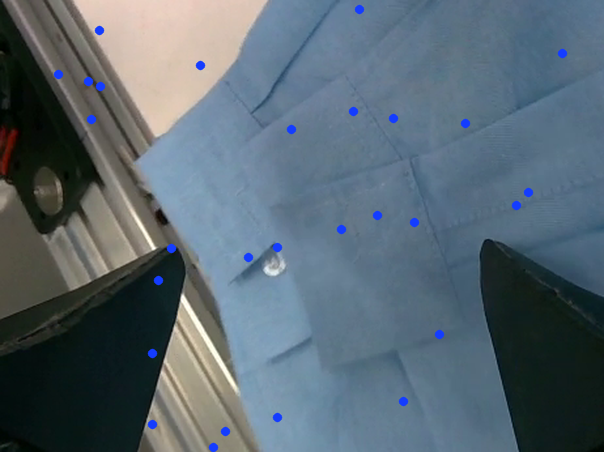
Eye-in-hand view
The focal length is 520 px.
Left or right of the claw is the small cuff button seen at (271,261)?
Left.
